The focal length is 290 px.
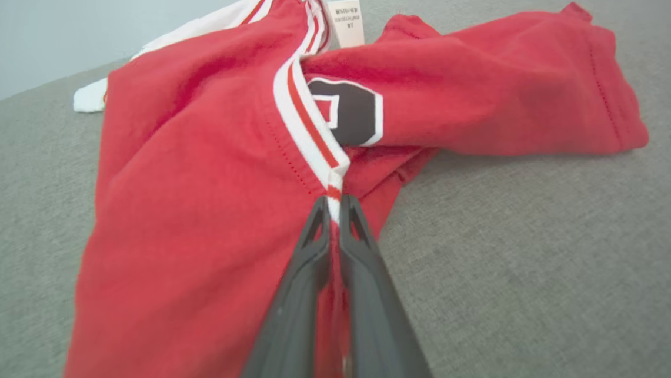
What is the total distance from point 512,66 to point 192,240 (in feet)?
0.47

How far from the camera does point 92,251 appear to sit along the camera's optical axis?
3.67 inches

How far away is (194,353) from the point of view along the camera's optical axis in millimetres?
84

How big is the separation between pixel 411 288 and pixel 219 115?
0.10 metres

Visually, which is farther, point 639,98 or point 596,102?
point 639,98

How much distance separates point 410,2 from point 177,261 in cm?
30.6

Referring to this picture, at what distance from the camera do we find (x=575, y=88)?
128 millimetres

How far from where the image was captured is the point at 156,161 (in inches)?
4.13

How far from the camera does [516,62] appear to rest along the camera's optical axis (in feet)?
0.42

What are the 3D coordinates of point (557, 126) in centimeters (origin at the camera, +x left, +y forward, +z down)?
(-10.5, 13.4, -2.9)

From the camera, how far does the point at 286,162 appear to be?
4.47 inches

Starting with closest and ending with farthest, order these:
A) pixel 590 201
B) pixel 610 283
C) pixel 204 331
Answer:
pixel 204 331 → pixel 610 283 → pixel 590 201

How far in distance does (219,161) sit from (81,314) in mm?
68

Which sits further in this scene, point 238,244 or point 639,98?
point 639,98

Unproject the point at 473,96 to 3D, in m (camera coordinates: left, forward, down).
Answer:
(-0.058, 0.121, -0.039)

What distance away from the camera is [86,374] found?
0.08 meters

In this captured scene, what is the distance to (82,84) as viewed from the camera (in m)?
0.22

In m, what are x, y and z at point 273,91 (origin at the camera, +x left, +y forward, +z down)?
(0.027, 0.125, -0.043)

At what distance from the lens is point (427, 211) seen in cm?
13.0

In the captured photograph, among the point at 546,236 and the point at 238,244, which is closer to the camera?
the point at 238,244

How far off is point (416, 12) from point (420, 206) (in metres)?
0.21

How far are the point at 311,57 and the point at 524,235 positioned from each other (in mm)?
129

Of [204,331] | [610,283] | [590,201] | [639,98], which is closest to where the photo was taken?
[204,331]
